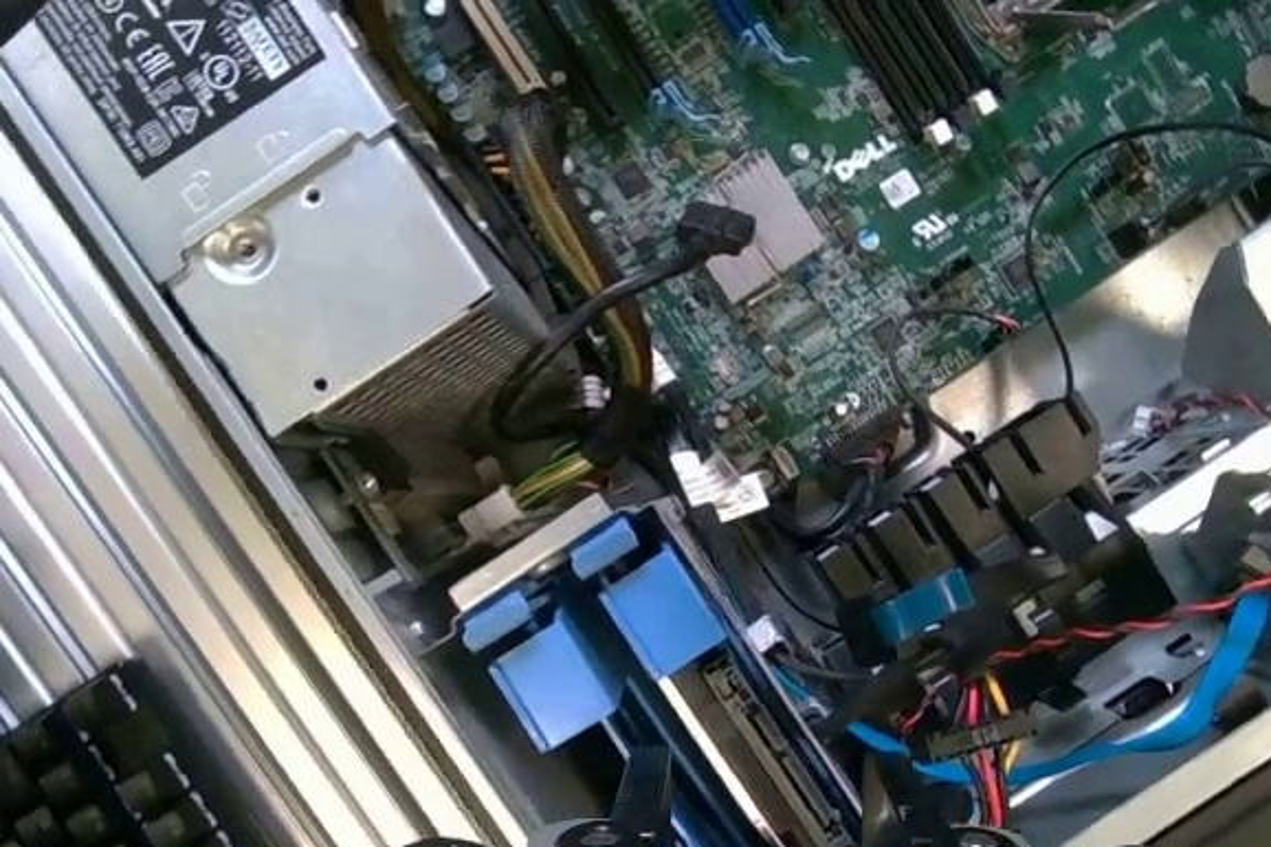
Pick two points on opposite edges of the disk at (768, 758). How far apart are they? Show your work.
Physical span ≈ 1.6 cm
Edge pixels: (740, 777), (791, 743)
Apparent span = sqrt((791 - 740)^2 + (777 - 743)^2) = 61 px
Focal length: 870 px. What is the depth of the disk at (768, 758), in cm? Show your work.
Distance = focal length * physical span / apparent span = 870 * 1.6 / 61 = 22.8 cm
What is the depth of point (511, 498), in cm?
26.7
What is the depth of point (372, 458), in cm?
23.7
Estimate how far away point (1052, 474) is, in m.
0.28
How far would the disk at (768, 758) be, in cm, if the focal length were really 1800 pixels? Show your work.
Distance = focal length * physical span / apparent span = 1800 * 1.6 / 61 = 47.2 cm
